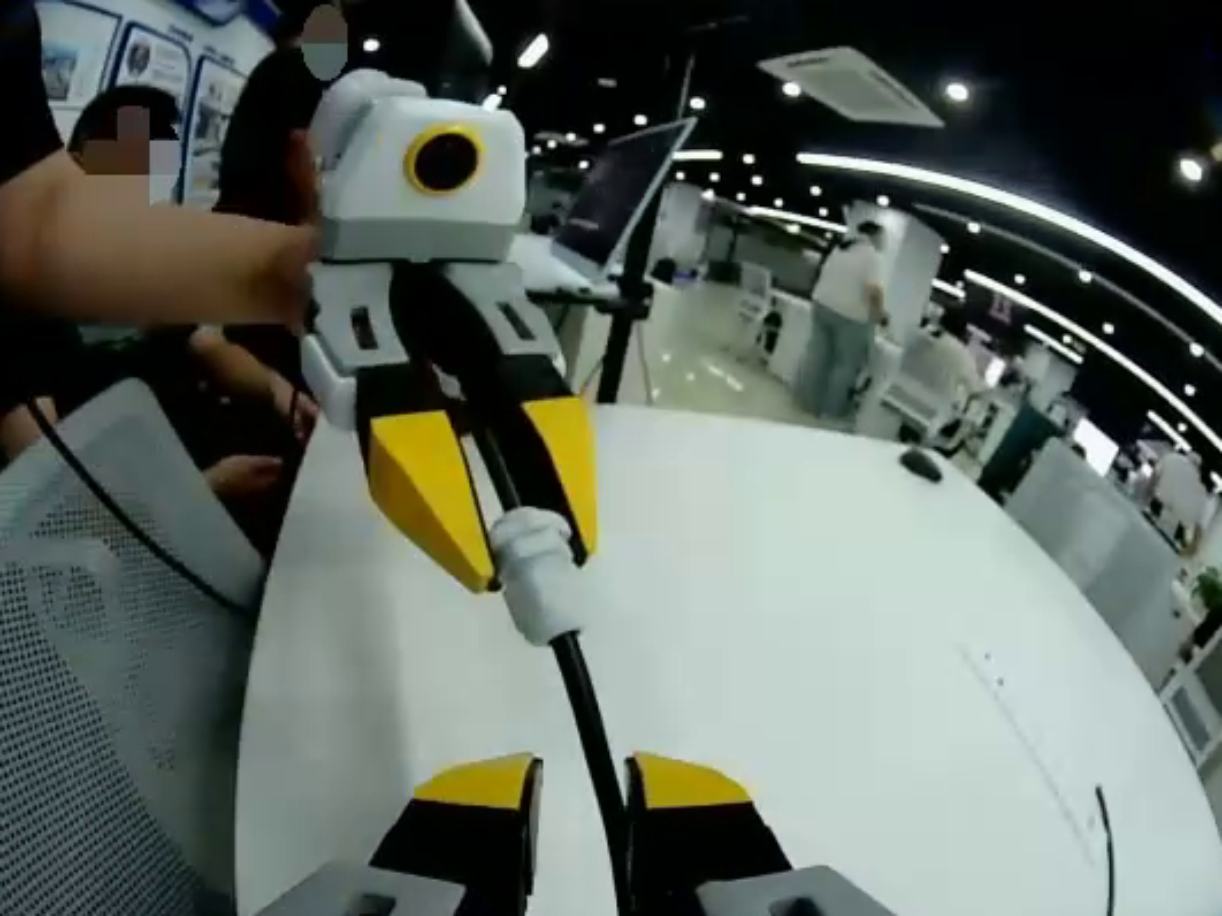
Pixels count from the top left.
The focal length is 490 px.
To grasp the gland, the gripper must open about 1.8 centimeters.
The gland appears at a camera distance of 10.8 centimeters.
